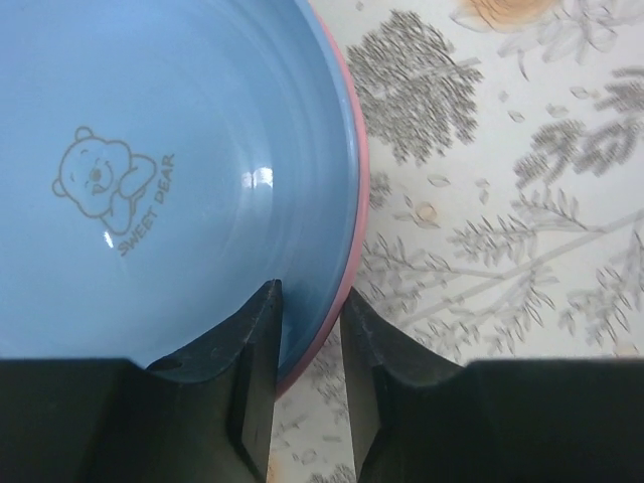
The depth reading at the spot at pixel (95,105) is 0.15 metres.
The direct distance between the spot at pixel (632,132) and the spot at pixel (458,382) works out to 0.17 metres.
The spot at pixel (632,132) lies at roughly 0.15 metres from the camera.
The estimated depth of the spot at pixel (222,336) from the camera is 0.09 metres.
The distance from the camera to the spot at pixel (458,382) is 0.04 metres.
